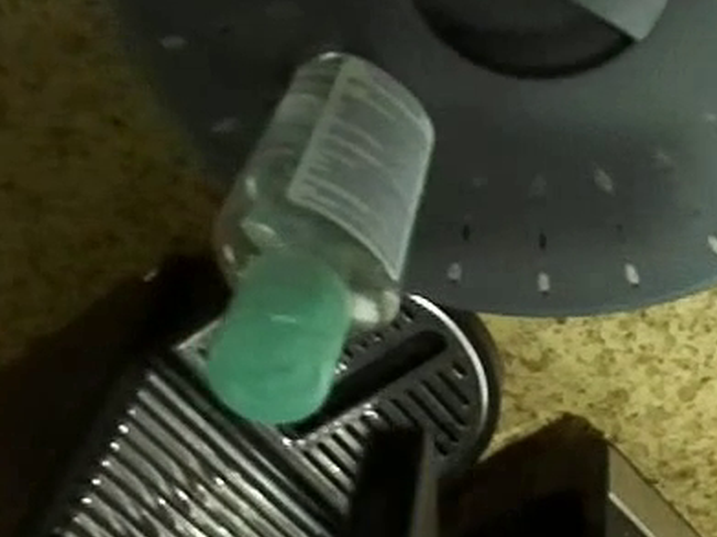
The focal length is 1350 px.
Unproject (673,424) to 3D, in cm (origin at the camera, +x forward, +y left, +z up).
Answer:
(47.9, -11.5, -5.7)

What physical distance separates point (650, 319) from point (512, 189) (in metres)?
0.13

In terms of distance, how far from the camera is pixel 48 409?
1.403ft

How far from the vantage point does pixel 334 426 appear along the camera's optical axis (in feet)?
1.42

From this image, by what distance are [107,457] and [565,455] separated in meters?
0.17

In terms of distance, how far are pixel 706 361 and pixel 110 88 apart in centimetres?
21.9

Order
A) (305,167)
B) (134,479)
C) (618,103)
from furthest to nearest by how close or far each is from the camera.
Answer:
(134,479)
(618,103)
(305,167)

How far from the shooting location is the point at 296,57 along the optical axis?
34.0 cm

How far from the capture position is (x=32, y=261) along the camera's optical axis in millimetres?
489

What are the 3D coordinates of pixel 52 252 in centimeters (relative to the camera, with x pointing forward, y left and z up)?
(48.6, 10.4, 0.5)

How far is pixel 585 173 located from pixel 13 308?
24.2 cm

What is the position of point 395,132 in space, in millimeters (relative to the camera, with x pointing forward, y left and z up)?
(315, -9, 31)

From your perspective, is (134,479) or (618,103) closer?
(618,103)

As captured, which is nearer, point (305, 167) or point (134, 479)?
point (305, 167)

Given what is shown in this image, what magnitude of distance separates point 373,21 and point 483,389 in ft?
0.43

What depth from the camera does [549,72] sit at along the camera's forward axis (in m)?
0.34

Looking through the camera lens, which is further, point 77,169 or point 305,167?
point 77,169

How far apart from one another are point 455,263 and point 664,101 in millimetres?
72

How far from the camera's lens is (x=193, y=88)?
349 mm

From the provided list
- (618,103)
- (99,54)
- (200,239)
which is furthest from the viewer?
(200,239)

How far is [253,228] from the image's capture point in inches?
10.85

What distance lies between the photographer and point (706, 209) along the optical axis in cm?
34.2

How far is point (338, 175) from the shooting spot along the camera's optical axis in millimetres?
286
